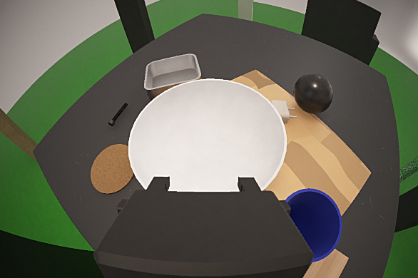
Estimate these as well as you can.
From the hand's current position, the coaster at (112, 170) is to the left.
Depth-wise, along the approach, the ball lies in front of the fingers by 11 cm.
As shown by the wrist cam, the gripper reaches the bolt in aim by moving up.
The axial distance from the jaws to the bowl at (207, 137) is 13 cm.
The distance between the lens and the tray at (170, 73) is 39 cm.
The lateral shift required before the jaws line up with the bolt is 17 cm to the left.
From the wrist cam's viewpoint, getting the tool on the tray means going up.
